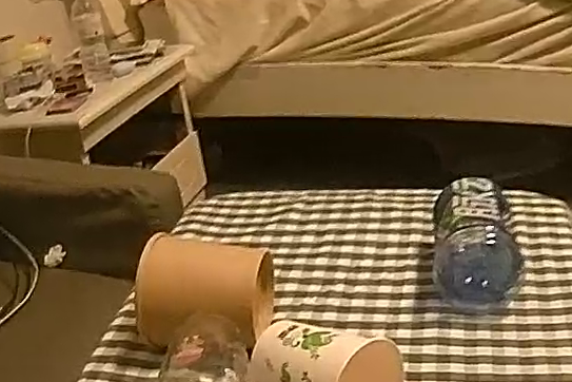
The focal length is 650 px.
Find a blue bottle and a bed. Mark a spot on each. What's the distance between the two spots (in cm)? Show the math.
Blue bottle: pixel (472, 249), depth: about 48.6 cm
Bed: pixel (512, 27), depth: about 137.7 cm
Difference across the image: about 59.9 cm
Depth difference = 137.7 - 48.6 = 89.1 cm
Straight-line distance = sqrt(difference across the image^2 + depth difference^2) = sqrt(59.9^2 + 89.1^2) = 107.4 cm
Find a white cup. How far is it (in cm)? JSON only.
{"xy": [324, 381], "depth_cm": 37.8}
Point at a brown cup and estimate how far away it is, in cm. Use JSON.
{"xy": [203, 291], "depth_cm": 44.8}
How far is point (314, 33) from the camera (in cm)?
150.0
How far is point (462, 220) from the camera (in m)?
0.50
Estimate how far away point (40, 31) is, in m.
1.45
